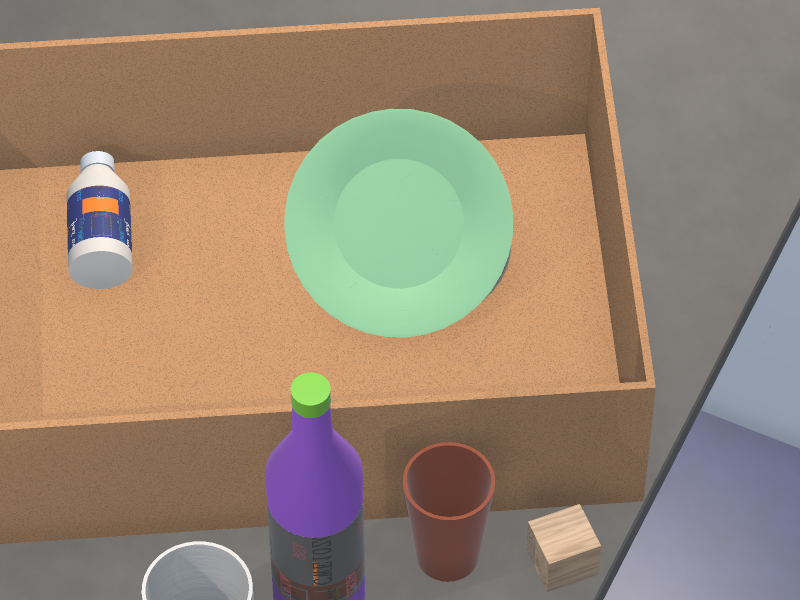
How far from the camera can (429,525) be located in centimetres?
267.9

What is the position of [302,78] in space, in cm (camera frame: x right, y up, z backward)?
(-8.6, 19.5, -293.8)

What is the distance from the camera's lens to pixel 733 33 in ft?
10.19

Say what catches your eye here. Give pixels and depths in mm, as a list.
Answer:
- cup (448, 507): 2765 mm
- plate (398, 223): 2900 mm

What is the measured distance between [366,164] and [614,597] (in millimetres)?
1048

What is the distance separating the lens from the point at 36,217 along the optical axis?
117.27 inches

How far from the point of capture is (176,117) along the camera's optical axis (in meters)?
2.97

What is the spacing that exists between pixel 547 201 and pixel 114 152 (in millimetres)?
391

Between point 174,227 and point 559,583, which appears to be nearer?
point 559,583

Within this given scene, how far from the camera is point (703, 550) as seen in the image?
3.84 metres

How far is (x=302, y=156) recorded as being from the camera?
301.8cm

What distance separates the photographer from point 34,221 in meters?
2.98

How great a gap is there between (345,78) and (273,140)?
0.10 meters

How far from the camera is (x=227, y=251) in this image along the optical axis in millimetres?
2956

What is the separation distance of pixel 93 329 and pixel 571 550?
48.0cm

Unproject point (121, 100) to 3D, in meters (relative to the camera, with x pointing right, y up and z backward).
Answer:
(-0.245, 0.176, -2.943)

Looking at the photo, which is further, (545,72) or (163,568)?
(545,72)
